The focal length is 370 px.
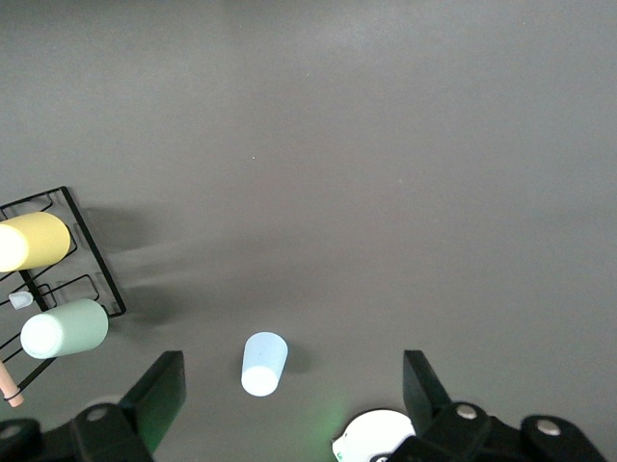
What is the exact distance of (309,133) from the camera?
0.543 meters

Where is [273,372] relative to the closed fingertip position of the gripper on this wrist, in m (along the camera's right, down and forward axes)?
(-0.048, 0.158, 0.411)

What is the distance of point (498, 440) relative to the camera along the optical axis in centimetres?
9.9

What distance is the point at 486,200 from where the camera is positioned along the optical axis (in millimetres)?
576

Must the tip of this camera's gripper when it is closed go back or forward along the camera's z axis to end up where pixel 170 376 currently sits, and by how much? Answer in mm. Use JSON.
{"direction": "back", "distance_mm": 25}

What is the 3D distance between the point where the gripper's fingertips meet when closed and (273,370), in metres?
0.446

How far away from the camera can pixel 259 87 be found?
0.522m

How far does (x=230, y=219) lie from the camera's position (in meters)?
0.584

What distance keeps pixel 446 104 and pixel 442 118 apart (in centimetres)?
2.1

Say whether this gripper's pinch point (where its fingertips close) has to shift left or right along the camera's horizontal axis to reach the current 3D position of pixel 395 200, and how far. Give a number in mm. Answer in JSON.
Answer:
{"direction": "right", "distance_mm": 141}

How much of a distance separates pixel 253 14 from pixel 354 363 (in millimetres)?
577

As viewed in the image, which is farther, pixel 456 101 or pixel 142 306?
pixel 142 306

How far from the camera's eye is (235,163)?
0.556 metres

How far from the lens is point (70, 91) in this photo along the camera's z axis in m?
0.523

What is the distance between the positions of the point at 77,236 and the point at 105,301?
0.120m

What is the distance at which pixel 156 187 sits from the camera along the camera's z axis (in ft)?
1.861

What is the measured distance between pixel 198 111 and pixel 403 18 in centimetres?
30.9

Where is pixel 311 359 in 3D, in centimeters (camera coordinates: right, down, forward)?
(0.1, 22.8, 66.7)

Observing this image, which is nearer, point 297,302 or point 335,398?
point 297,302

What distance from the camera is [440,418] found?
0.105 m

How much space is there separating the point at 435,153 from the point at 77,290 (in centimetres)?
61.9

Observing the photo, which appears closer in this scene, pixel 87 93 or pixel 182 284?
pixel 87 93

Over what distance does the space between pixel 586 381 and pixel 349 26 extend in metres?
0.744

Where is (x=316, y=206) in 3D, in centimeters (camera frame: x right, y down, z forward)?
(0.9, -4.0, 57.8)

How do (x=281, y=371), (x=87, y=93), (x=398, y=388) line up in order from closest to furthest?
(x=87, y=93)
(x=281, y=371)
(x=398, y=388)

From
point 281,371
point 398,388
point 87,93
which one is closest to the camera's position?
point 87,93

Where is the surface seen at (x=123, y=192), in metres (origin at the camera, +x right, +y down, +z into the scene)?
(-0.288, -0.061, 0.570)
